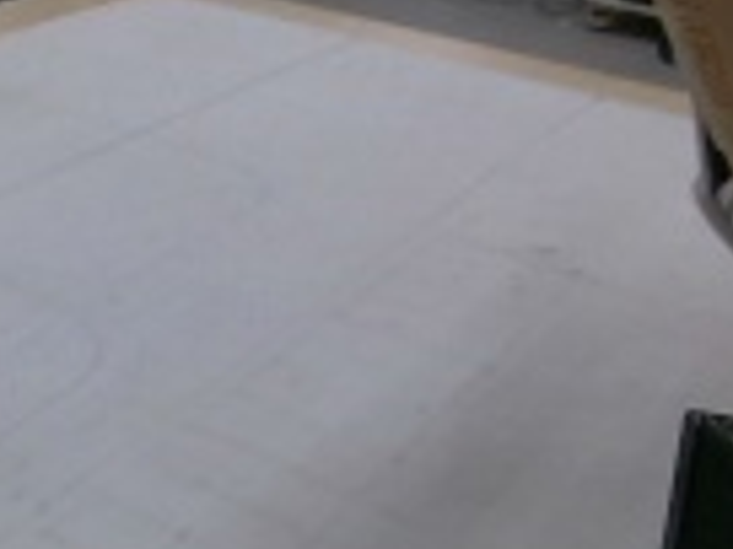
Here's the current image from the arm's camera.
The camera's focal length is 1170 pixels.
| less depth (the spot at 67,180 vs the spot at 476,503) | The spot at 476,503 |
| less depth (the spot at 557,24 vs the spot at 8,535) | The spot at 8,535 |
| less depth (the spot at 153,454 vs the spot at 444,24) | The spot at 153,454 |
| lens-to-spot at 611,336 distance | 38 centimeters |
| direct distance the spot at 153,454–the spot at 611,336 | 16 centimeters |
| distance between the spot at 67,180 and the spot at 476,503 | 21 centimeters |
